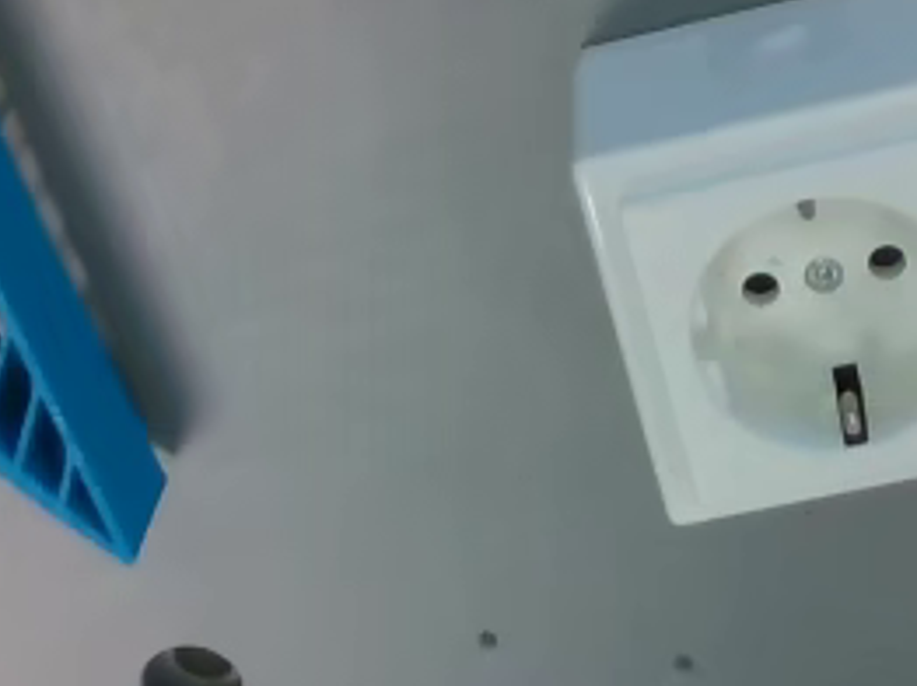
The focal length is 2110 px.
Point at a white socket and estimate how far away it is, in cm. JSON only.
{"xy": [796, 169], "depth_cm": 28.7}
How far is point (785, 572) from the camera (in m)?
0.377
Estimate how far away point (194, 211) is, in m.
0.343
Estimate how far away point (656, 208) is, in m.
0.290
